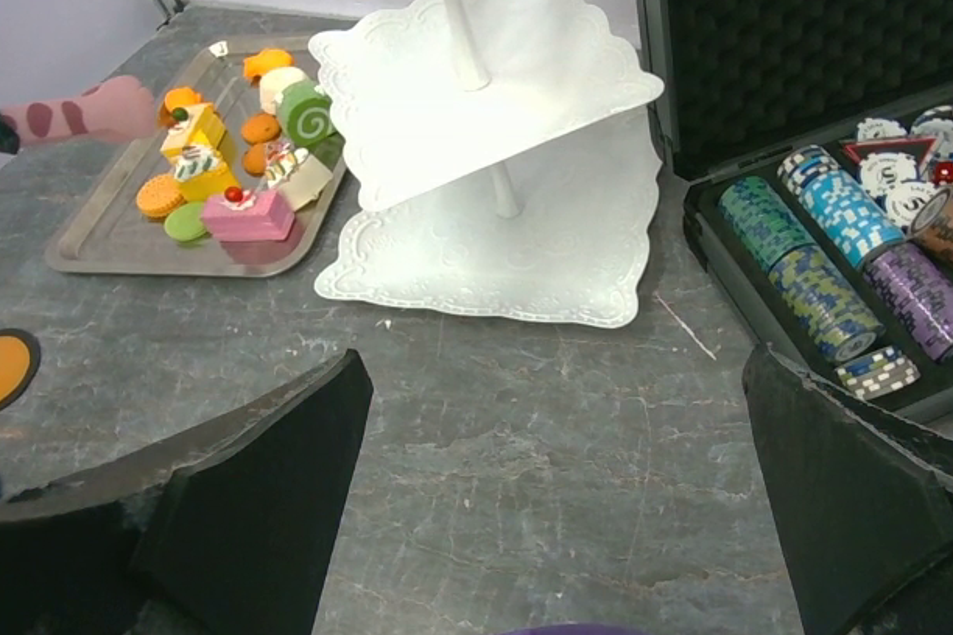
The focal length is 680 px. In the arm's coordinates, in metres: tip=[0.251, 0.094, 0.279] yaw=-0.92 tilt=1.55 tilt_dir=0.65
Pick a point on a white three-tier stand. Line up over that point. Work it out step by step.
White three-tier stand: pixel (489, 89)
Spot straight below the gripper: (624, 625)
Gap right in the picture ≈ -0.064 m
Gap up in the picture ≈ 0.302 m
Picture right, in the arm's axes = (cos(yaw), sin(yaw)) = (cos(-0.92), sin(-0.92)) = (0.606, -0.796)
Picture up, in the arm's axes = (-sin(yaw), cos(yaw)) = (0.796, 0.606)
Move = gap right × picture right + gap up × picture up = -0.064 × (0.606, -0.796) + 0.302 × (0.796, 0.606) = (0.202, 0.234) m
Goal = tip + move = (0.251, 0.094) + (0.202, 0.234) = (0.453, 0.328) m
Distance to move = √(0.202² + 0.234²) = 0.309 m
Lined up before moving (within 0.02 m)? 0.309 ≥ 0.02, so no
